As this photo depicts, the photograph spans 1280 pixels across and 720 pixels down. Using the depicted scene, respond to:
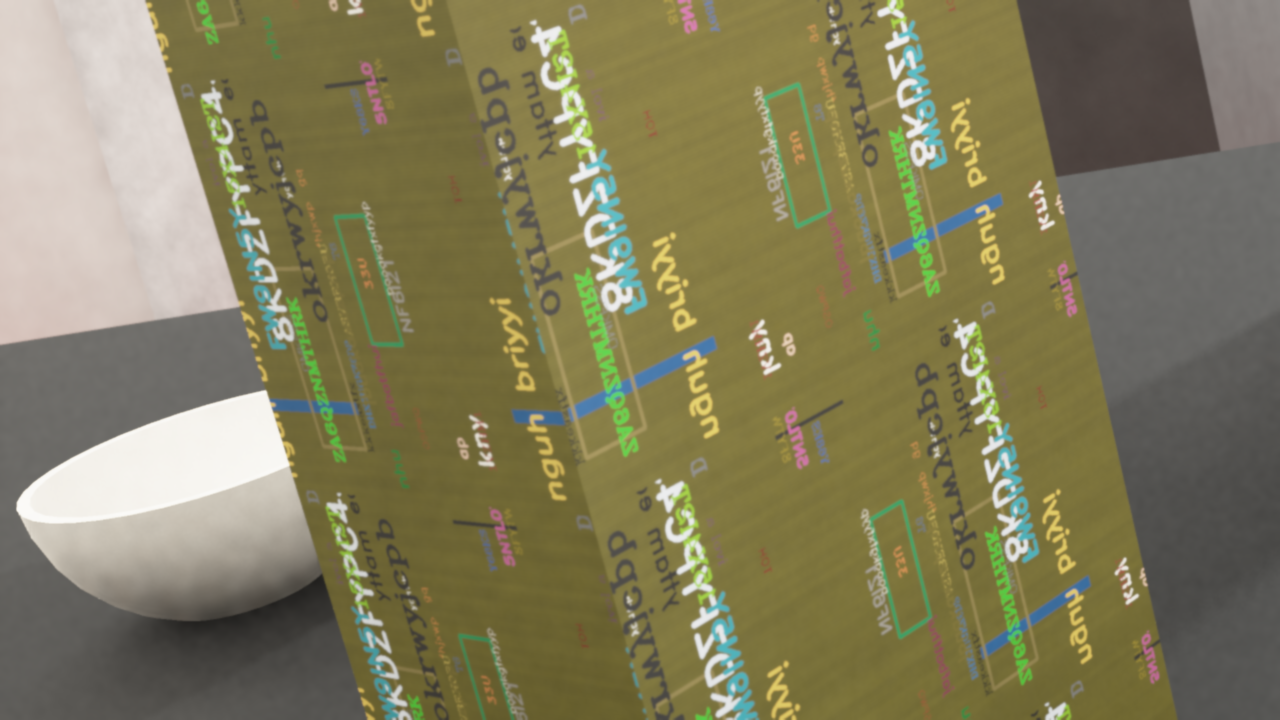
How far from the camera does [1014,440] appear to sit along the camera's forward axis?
13.82 inches

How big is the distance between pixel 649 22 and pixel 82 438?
0.54 meters

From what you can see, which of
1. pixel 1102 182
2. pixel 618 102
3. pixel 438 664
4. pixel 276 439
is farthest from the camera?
pixel 1102 182

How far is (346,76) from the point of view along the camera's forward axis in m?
0.30

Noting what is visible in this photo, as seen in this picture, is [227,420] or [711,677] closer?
[711,677]

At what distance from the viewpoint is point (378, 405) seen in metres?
0.32

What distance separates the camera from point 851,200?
32.9cm

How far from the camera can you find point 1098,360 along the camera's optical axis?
0.60 metres

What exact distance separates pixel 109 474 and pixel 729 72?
0.35 metres

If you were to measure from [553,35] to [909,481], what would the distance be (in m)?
0.08

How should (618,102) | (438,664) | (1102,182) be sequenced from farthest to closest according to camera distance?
(1102,182)
(438,664)
(618,102)

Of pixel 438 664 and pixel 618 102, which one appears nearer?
pixel 618 102

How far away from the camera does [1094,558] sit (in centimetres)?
36.3

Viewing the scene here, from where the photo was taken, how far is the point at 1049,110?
1.62 meters

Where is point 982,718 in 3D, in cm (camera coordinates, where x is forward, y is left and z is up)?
(34.7, -4.7, -5.0)

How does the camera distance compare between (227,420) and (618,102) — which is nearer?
(618,102)

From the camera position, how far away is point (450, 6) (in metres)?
0.28

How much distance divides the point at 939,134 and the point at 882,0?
21 mm

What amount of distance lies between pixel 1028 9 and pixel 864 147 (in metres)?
1.31

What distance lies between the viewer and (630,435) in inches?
11.96

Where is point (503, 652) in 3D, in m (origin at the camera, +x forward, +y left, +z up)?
(0.324, 0.018, -0.038)

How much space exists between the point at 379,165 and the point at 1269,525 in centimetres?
23.1

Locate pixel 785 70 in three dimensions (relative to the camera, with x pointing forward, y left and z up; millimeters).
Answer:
(320, -19, 37)
